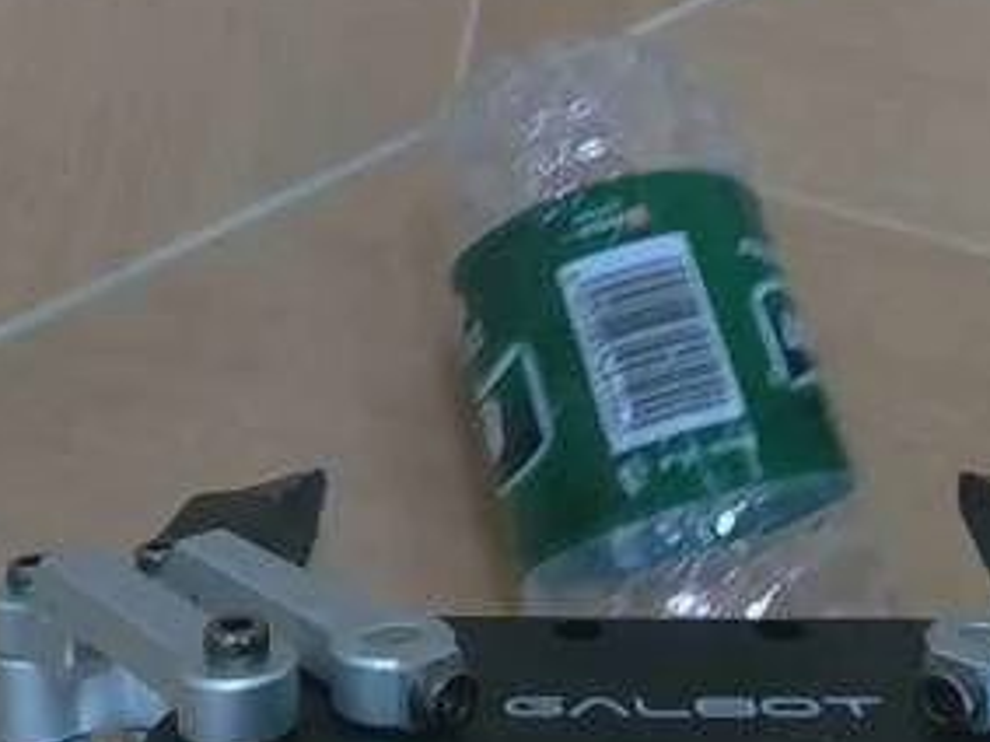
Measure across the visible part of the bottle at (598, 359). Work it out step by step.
True size ≈ 5.6 cm
Opposite edges: (474, 393), (792, 308)
Size in the image = √((792 - 474)² + (393 - 308)²) = 329 px
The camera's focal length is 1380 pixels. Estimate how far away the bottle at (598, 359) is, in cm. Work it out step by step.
Depth = focal length × true size / size in the image = 1380 × 5.6 / 329 = 23.5 cm
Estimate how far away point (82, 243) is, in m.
0.263
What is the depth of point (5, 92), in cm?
27.5
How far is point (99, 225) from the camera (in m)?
0.266
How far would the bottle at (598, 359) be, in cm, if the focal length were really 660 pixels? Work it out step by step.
Depth = focal length × true size / size in the image = 660 × 5.6 / 329 = 11.2 cm
